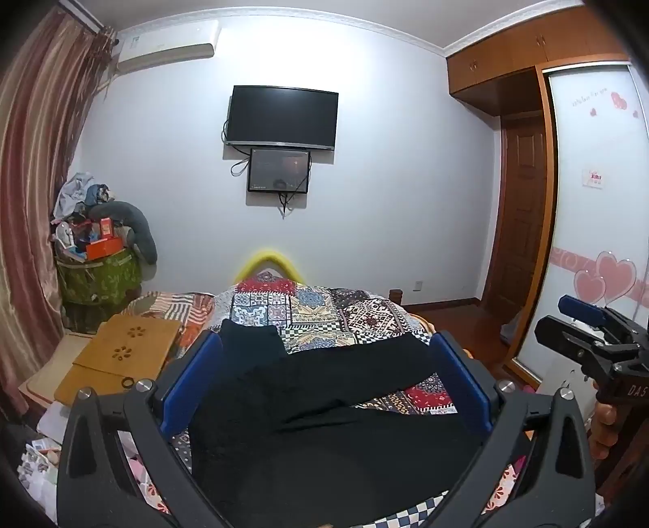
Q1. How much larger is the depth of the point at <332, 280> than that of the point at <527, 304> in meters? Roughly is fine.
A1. 0.7 m.

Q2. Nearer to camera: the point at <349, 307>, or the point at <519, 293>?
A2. The point at <349, 307>.

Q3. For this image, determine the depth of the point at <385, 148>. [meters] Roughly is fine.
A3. 1.7 m.

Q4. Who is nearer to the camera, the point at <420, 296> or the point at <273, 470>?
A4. The point at <273, 470>.

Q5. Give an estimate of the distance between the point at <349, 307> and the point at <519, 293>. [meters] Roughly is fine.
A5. 1.8 m.

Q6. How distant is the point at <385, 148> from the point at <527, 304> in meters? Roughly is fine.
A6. 1.4 m.

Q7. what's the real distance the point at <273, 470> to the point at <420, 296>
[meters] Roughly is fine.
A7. 2.1 m.

